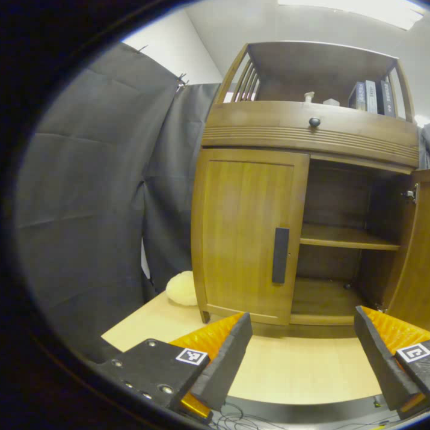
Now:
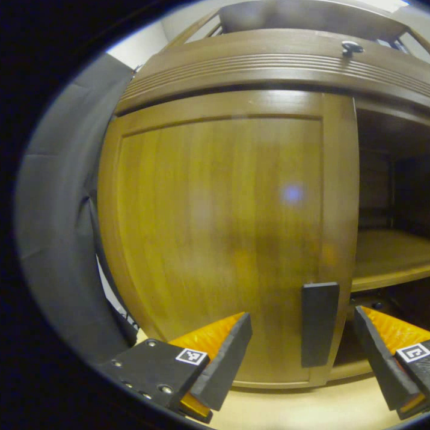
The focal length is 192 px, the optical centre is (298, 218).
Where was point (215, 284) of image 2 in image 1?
[242, 231]
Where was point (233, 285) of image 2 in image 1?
[249, 233]
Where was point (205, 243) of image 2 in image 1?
[242, 213]
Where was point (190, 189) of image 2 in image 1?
[239, 192]
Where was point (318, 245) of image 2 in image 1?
[286, 219]
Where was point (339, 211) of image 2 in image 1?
[295, 206]
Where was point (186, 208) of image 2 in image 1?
[237, 199]
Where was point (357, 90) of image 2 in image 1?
[312, 150]
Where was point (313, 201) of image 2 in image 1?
[285, 201]
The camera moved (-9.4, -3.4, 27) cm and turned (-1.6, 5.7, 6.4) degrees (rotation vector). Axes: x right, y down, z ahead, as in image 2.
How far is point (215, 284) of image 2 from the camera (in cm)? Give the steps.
In image 1: (242, 231)
Lens distortion: too large to triangulate
Depth ~ 17.1 cm
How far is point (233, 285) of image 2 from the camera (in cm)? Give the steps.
In image 1: (249, 233)
Lens distortion: too large to triangulate
Depth ~ 17.4 cm
